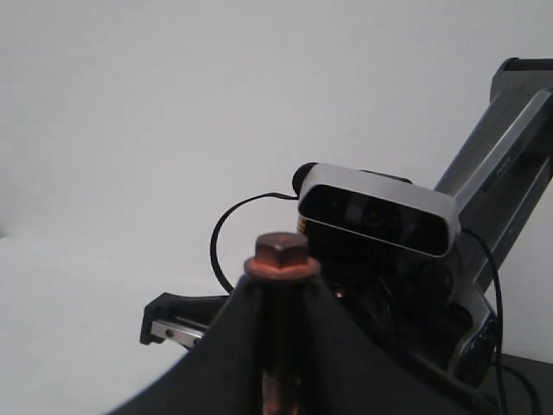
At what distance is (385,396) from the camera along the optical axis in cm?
6.4

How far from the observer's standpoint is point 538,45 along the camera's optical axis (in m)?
0.66

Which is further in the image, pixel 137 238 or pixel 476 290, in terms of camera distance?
pixel 137 238

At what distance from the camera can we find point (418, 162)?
0.70 meters

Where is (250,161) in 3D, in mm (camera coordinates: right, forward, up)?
(-46, 728, 48)

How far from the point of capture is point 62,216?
30.68 inches

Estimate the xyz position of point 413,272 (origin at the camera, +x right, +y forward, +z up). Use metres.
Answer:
(0.093, 0.291, -0.057)

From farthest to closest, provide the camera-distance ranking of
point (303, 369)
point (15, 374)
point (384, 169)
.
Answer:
point (384, 169), point (15, 374), point (303, 369)

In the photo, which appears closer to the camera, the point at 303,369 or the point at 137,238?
the point at 303,369

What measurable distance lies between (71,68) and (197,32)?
23.0cm

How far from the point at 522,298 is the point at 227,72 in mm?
578

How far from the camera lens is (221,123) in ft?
2.38

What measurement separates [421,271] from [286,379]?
8.28 inches

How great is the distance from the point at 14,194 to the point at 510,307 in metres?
0.86

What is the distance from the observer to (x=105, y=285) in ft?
2.24

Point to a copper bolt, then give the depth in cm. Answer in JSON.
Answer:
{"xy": [277, 259], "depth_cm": 10.6}

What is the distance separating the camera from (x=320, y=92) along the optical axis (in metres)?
0.70

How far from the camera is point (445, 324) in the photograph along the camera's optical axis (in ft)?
1.14
